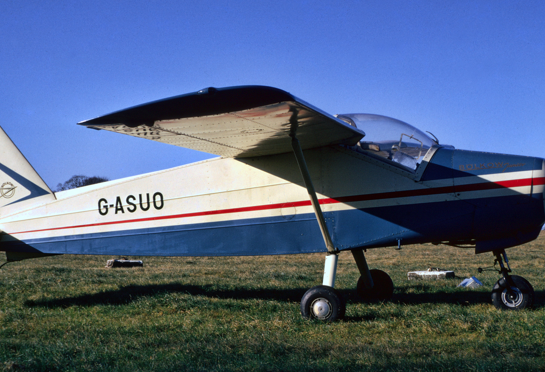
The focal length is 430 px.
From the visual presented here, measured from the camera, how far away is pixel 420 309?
19.6ft

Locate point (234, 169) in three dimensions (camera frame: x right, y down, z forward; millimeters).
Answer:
(-594, -263, 6844)

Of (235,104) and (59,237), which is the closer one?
(235,104)

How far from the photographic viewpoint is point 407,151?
20.8 feet

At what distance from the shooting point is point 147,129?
533 centimetres

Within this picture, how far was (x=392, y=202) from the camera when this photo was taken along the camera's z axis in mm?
6109

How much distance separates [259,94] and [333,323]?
2.91 metres

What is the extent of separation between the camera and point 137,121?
4.66 meters

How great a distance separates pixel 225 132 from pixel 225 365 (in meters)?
2.98

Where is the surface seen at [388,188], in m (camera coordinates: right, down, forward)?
(1.63, 0.03, 6.14)

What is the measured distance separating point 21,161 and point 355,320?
6656mm

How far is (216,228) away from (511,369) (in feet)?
14.8

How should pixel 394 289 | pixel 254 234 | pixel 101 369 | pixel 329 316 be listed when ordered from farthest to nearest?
pixel 394 289
pixel 254 234
pixel 329 316
pixel 101 369

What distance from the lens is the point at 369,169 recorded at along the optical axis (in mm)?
6229

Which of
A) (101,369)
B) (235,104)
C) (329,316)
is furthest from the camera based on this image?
(329,316)

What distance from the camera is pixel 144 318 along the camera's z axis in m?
5.64

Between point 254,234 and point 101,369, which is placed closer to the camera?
point 101,369

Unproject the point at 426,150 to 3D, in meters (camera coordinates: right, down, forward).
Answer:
(2.21, -0.51, 6.29)

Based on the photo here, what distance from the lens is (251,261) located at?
14.5 m

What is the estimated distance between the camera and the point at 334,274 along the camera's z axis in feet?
19.5

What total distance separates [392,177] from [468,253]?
13.8 meters

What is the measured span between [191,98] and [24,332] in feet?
10.8
